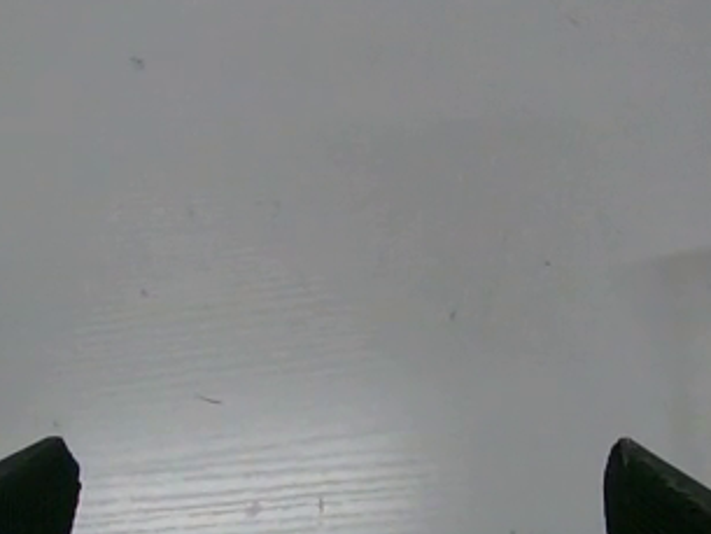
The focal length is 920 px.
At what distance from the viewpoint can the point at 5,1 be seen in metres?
0.465

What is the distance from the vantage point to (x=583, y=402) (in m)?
0.401

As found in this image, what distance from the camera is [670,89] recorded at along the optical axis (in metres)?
0.448

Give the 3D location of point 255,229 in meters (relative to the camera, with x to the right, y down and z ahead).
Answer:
(-0.046, -0.016, 0.427)

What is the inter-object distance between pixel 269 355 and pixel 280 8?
0.175 meters

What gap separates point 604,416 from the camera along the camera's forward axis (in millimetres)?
399

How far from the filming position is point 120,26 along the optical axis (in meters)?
0.460

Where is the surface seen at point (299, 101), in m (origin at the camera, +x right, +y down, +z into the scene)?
(-0.027, -0.078, 0.447)

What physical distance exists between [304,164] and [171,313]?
3.67 inches

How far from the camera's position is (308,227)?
1.401 feet

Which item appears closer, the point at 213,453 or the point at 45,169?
the point at 213,453

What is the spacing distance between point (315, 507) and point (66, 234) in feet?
0.557

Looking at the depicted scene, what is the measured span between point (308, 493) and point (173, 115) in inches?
7.46

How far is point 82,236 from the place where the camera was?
16.75 inches

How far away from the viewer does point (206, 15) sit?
0.462m

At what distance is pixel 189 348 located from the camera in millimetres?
409

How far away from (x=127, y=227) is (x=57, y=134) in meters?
0.059

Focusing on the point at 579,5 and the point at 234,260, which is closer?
the point at 234,260

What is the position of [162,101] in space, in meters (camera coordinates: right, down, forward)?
(-0.092, -0.078, 0.447)
